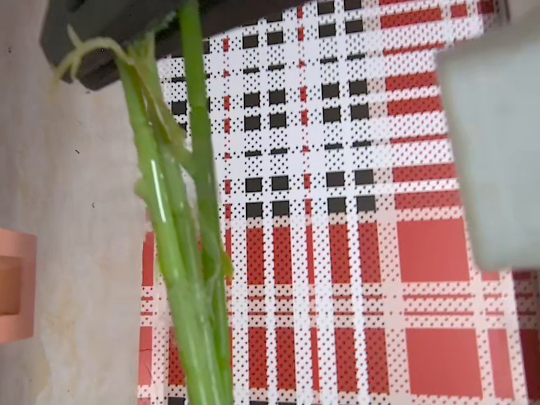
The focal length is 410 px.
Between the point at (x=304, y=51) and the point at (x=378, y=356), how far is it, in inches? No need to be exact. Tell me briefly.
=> The distance of the point at (x=378, y=356) from the point at (x=304, y=51) is about 15in.
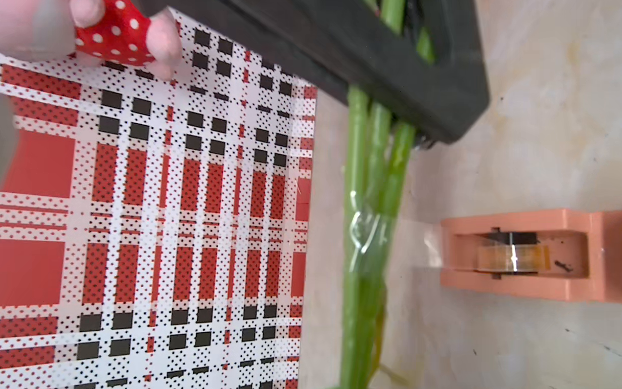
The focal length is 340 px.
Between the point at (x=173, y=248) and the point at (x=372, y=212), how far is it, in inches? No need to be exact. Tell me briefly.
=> The distance of the point at (x=372, y=212) from the point at (x=173, y=248) is about 17in.
